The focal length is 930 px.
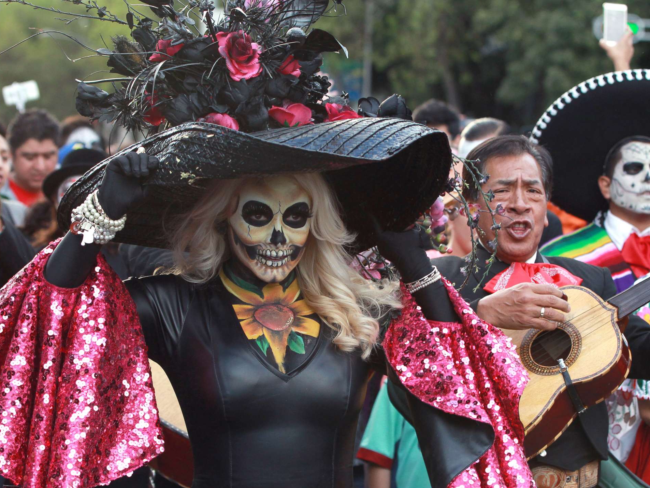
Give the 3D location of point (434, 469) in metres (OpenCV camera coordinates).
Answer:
(0.33, 0.67, 2.77)

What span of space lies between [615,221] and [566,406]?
1707mm

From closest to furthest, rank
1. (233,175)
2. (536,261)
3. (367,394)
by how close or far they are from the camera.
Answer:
(233,175), (536,261), (367,394)

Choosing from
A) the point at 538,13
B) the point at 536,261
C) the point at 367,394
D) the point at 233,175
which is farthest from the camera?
the point at 538,13

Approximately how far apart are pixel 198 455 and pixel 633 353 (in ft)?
5.97

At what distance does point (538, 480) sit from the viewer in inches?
135

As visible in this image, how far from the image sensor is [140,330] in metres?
2.71

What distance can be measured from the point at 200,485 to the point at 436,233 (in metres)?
1.13

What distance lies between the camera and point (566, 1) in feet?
81.3

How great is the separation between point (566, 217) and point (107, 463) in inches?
170

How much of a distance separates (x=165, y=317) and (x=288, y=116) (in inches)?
27.7

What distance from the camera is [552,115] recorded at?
4.55 metres

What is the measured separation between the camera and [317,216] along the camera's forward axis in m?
2.88

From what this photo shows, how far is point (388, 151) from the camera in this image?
8.18 feet

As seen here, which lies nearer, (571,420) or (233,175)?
(233,175)

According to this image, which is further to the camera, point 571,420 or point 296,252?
point 571,420

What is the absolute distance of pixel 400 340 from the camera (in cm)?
290

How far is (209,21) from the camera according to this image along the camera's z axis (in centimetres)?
273

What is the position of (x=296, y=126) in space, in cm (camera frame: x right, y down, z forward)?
(-8, -34, 267)

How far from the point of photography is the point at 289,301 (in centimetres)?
291

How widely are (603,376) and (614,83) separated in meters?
1.75

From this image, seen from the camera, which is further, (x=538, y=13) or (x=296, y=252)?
(x=538, y=13)

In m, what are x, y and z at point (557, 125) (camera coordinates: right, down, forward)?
(1.15, -0.59, 4.58)
